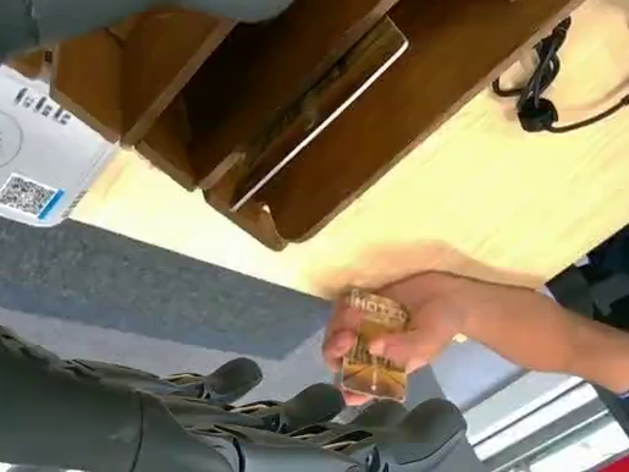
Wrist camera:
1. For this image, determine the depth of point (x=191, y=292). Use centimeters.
172.7 cm
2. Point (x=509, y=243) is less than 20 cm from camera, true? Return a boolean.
false
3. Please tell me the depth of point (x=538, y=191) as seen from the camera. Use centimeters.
44.2 cm
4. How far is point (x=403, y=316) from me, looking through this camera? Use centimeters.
46.4 cm
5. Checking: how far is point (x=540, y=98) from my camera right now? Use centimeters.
34.6 cm
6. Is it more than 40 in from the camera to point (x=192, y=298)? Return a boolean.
true
